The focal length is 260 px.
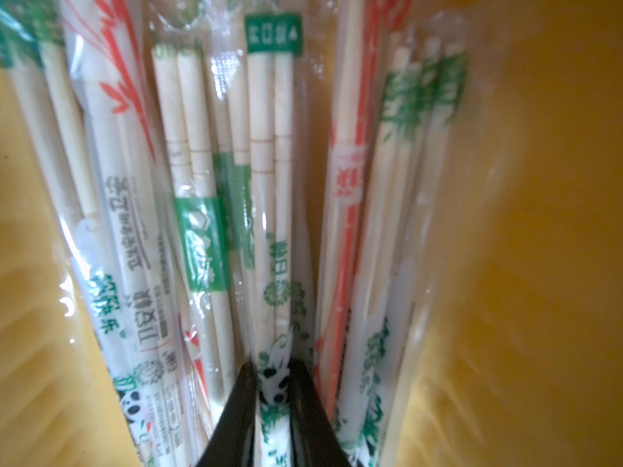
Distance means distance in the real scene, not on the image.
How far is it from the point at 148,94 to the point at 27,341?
0.087 meters

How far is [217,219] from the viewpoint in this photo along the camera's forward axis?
0.067 m

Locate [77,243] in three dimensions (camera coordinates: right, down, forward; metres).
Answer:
(-0.058, 0.002, 0.058)

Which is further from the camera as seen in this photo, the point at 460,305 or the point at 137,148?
the point at 460,305

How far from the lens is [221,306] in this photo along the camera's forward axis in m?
0.074

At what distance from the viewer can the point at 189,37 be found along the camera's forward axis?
5.7 centimetres

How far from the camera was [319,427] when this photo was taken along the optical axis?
2.49 inches

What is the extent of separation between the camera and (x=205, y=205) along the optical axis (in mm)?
65

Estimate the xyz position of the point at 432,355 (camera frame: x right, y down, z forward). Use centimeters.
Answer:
(4.2, 4.1, 10.0)

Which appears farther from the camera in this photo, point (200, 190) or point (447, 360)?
point (447, 360)

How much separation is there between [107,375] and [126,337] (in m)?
0.050

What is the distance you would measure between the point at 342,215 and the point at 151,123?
0.164 ft

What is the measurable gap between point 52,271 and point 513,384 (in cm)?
14.4

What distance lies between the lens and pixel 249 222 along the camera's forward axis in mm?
68

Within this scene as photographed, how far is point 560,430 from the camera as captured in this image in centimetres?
6.8

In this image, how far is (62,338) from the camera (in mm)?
87
